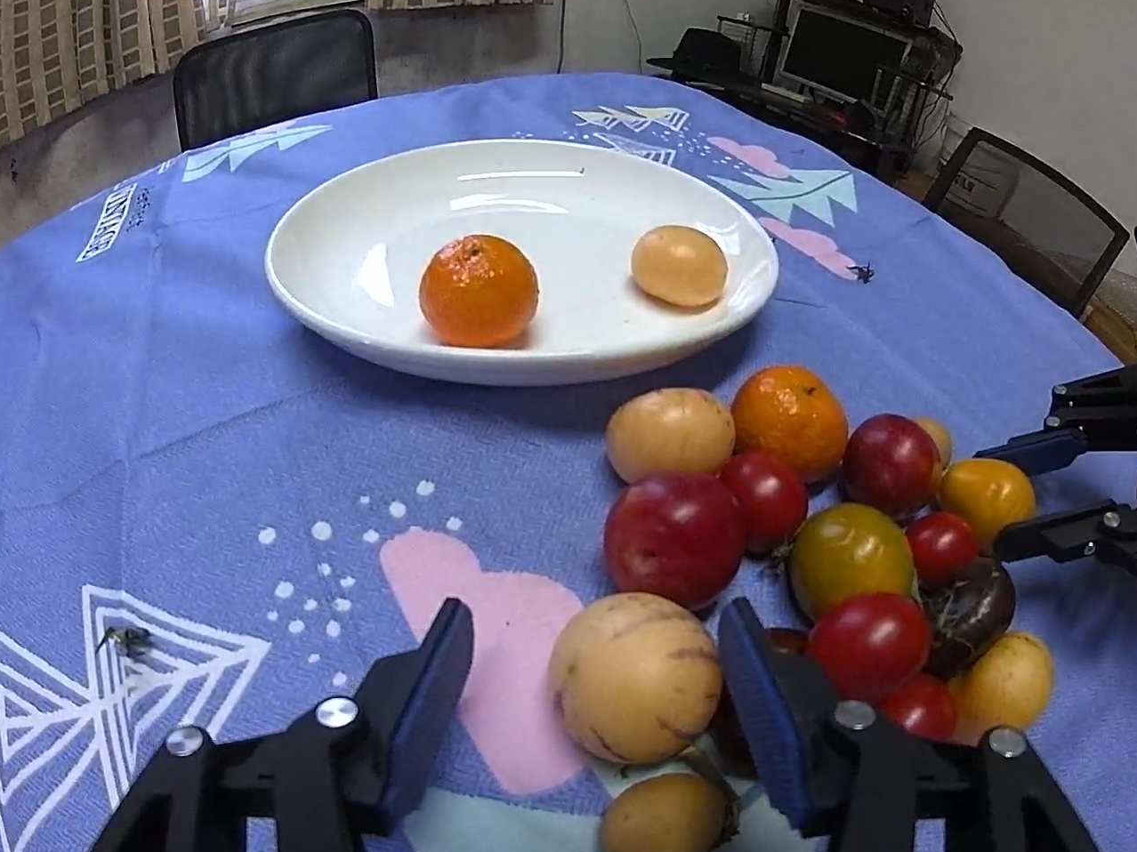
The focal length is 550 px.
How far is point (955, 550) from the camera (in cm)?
15.4
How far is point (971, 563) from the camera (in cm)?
13.7
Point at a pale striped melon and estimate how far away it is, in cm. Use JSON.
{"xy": [635, 678], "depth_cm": 10.9}
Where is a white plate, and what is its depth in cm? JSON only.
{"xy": [551, 197], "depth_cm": 32.3}
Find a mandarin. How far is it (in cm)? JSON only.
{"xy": [477, 291], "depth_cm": 18.7}
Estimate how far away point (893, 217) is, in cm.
38.8
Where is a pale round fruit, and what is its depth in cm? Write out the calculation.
Location: (680, 266)
Edge pixels: (631, 252), (726, 283)
Size in the image = sqrt((726 - 631)^2 + (283 - 252)^2) = 100 px
Physical size: about 4.6 cm
Depth = focal length * physical size / size in the image = 550 * 4.6 / 100 = 25.3 cm
